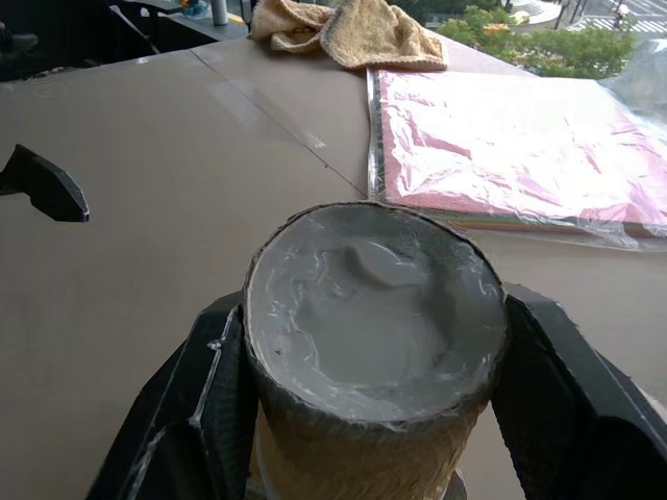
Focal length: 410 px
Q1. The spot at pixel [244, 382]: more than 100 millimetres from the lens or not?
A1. nope

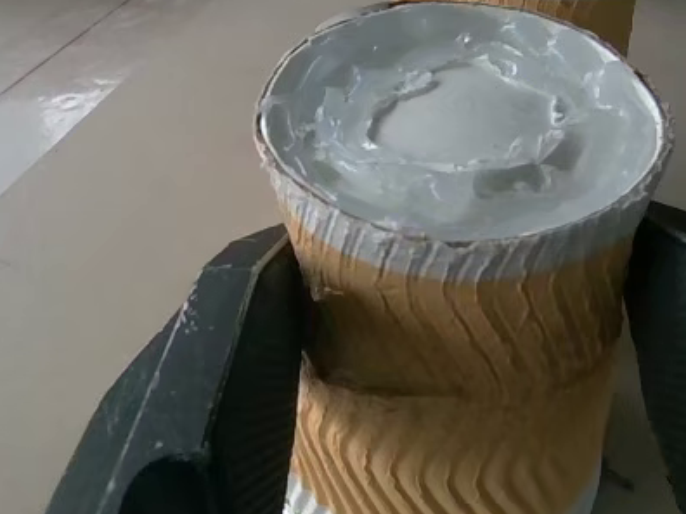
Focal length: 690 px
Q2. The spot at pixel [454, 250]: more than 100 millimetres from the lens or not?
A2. nope

